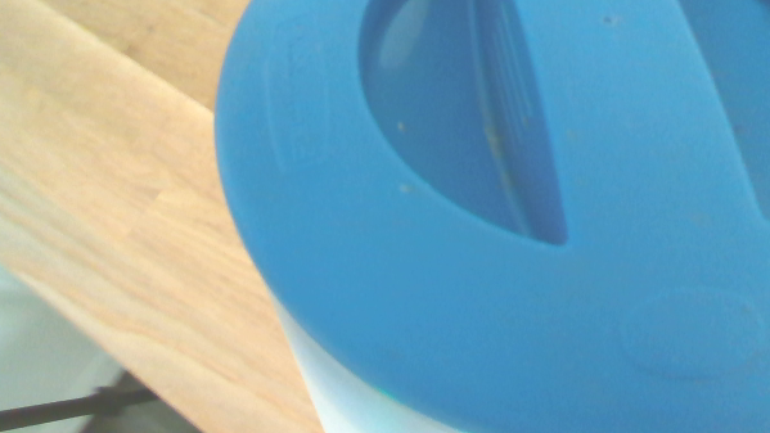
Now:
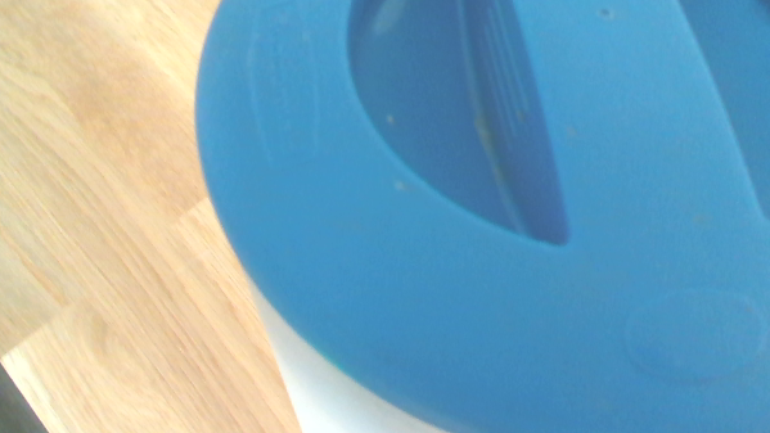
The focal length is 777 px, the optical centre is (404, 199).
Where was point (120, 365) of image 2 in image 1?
out of view
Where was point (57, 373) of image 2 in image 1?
out of view
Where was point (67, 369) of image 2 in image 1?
out of view
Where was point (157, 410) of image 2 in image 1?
out of view
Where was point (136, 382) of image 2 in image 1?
out of view
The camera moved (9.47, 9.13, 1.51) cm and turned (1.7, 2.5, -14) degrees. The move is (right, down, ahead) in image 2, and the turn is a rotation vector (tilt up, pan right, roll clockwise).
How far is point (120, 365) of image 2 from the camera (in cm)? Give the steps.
Match in image 1: out of view, so can't triangulate
Depth by eye ≈ 36.9 cm
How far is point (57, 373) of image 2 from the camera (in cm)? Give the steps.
Match in image 1: out of view, so can't triangulate
Depth by eye ≈ 37.0 cm
